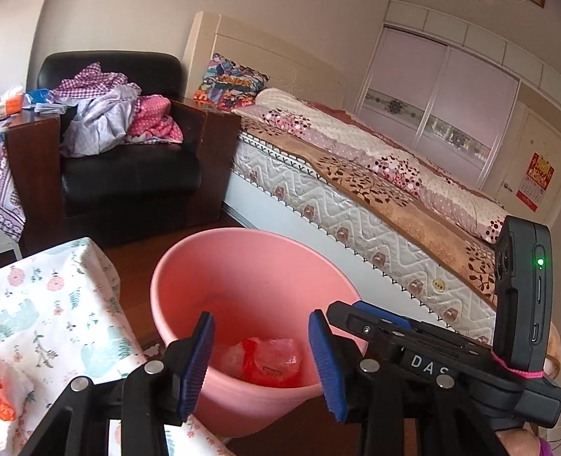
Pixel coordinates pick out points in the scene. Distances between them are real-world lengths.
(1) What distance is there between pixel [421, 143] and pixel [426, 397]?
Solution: 309.1 centimeters.
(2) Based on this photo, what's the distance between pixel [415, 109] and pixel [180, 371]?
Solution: 321.5 centimeters.
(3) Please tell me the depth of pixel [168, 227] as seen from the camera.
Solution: 105.0 centimeters.
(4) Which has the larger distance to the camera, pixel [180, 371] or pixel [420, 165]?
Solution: Pixel [420, 165].
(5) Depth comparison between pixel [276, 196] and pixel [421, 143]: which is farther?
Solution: Pixel [421, 143].
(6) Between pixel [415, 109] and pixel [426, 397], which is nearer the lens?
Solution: Pixel [426, 397].
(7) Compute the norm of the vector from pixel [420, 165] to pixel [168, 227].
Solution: 115.8 centimeters.
